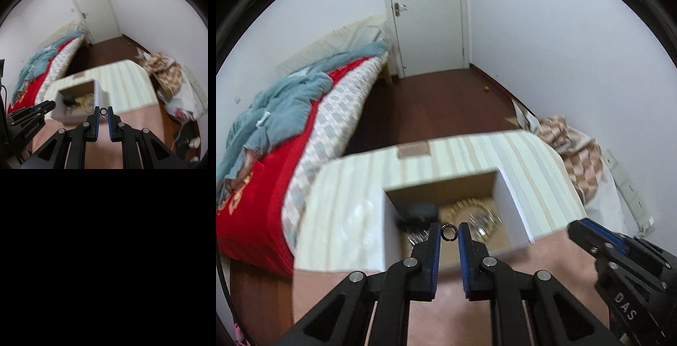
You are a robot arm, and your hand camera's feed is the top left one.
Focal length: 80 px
The z-distance from the camera to the pink suede-like cover at pixel (136, 117) is 0.7 feet.
The z-distance from the camera to the spot at pixel (55, 31) is 4.9 feet.
The z-distance from the camera to the spot at pixel (87, 58) is 5.2 feet.
The z-distance from the camera to the spot at pixel (73, 39) is 4.3 feet.
